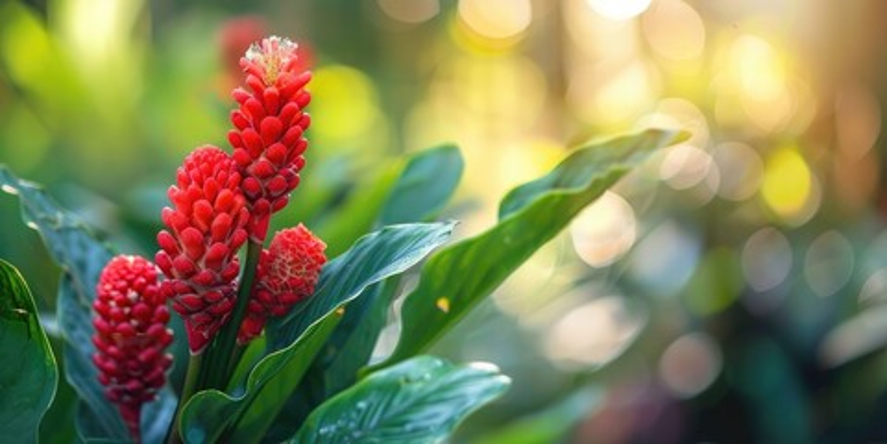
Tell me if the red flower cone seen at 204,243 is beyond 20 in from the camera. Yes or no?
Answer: Yes
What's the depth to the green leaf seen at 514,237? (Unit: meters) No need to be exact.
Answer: Roughly 1.11 m
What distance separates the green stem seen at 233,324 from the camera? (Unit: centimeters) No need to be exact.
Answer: Roughly 102 cm
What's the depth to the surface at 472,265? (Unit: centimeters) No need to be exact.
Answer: Roughly 112 cm
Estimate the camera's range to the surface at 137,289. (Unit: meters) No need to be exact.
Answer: Roughly 1.05 m
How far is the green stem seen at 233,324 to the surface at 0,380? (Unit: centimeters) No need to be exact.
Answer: Roughly 13 cm
